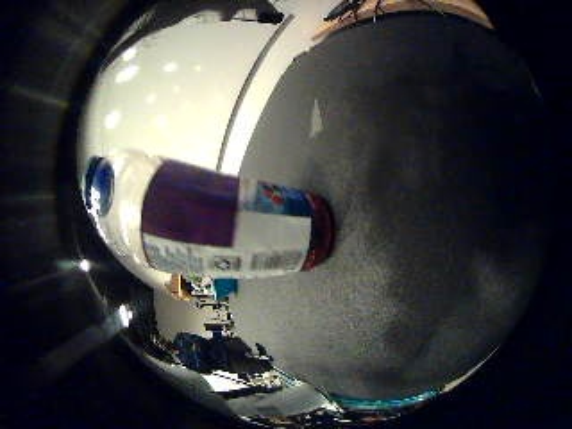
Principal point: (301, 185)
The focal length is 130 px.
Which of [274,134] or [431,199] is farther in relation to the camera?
[274,134]

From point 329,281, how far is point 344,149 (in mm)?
102

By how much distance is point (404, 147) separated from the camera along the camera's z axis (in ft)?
0.215

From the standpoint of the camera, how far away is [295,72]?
329 mm

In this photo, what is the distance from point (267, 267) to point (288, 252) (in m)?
0.014

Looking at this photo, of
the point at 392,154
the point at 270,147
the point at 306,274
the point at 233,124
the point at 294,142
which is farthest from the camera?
the point at 233,124

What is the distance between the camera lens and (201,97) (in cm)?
50.1

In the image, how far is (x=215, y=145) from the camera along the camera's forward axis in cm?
69.8

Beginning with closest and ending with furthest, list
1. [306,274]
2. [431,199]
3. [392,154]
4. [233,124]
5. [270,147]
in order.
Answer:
[431,199]
[392,154]
[306,274]
[270,147]
[233,124]

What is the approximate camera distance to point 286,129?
0.234 metres

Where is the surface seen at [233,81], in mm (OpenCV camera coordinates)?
(-382, -492, 520)

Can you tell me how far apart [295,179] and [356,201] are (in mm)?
89

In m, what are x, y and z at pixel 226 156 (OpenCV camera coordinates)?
(-0.527, -0.153, 0.761)

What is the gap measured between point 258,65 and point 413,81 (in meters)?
0.748

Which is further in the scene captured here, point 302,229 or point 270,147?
point 270,147

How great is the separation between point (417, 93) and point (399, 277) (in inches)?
4.14

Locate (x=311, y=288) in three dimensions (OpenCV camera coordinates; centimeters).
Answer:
(0.1, 9.2, 9.8)

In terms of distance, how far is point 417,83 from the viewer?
60mm

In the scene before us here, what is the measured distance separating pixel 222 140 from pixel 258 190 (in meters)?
0.830

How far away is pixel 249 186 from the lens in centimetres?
7.0

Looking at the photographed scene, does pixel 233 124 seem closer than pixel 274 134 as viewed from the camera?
No

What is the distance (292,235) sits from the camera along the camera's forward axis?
71 mm

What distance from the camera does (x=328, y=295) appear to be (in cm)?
8.3
